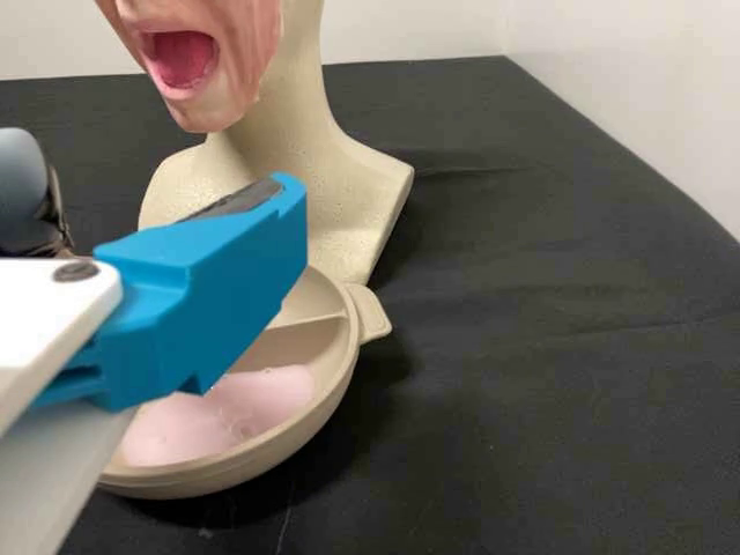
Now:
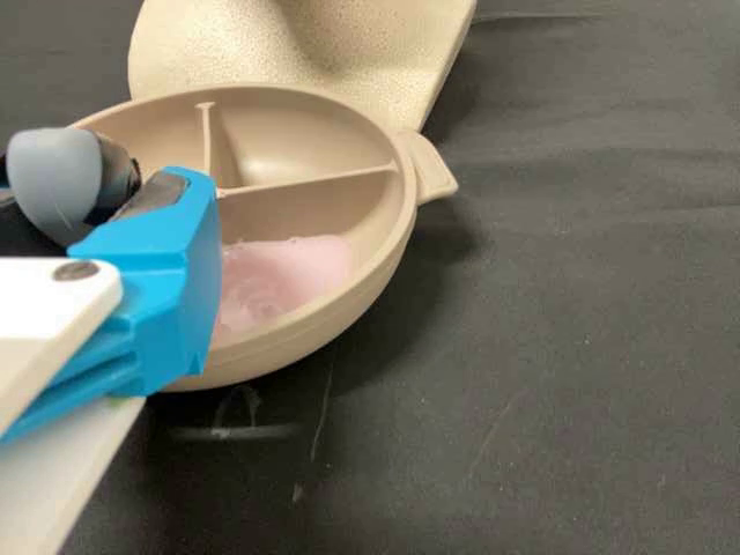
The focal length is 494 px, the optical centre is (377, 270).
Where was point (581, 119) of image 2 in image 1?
[498, 259]
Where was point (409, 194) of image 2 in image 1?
[354, 337]
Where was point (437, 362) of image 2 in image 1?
[376, 469]
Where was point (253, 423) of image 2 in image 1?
[233, 526]
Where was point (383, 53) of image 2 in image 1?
[340, 219]
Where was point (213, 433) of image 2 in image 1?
[200, 534]
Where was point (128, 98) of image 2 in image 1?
hidden
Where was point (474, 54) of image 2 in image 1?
[417, 204]
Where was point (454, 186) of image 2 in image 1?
[389, 328]
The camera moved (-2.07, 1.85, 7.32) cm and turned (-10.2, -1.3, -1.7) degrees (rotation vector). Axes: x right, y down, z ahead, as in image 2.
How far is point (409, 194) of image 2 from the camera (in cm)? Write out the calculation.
Same point in image 1: (354, 337)
Lens distortion: small
Corrected for the turn = (354, 337) rotated by (10.2, 1.3, 1.7) degrees = (365, 248)
Parallax in y = 248 − 194 = 54 px
Pixels from centre = 248 − 270 = -22 px
Depth = (focal length × move down − pixels from centre × move ahead) / parallax = (494 × 1.85 − (-22) × 7.32) / 54 = (913.9 − (-161.04)) / 54 = 1074.94 / 54 = 19.9 cm
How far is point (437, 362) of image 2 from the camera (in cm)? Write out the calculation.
Same point in image 1: (376, 469)
Lens distortion: small
Corrected for the turn = (376, 469) rotated by (10.2, 1.3, 1.7) degrees = (383, 373)
Parallax in x = 383 − 437 = -54 px
Pixels from centre = 383 − 377 = 6 px
Depth = (focal length × move right − pixels from centre × move ahead) / parallax = (494 × (-2.07) − 6 × 7.32) / (-54) = (-1022.58 − 43.92) / (-54) = -1066.5 / (-54) = 19.8 cm
